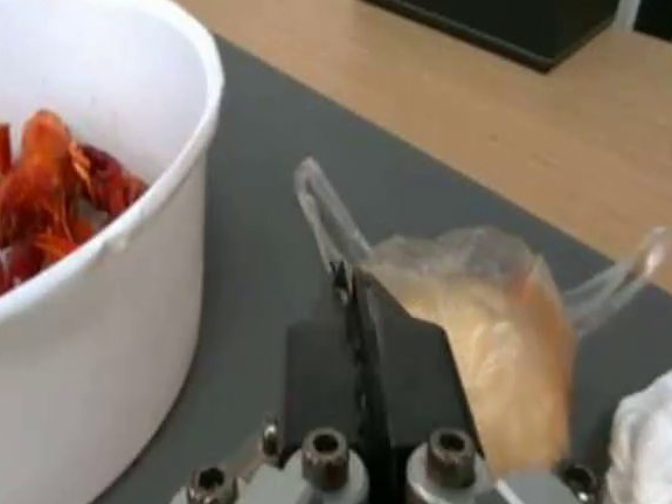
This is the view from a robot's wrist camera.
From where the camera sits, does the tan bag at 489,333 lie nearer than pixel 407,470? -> no
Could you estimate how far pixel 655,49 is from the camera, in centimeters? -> Approximately 48.5 centimeters.
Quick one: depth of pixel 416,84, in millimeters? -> 447 millimeters.
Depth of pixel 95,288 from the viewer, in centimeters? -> Roughly 15.7 centimeters.
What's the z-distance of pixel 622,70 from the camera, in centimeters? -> Somewhere near 45.9 centimeters.
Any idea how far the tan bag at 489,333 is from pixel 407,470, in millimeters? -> ~103 millimeters
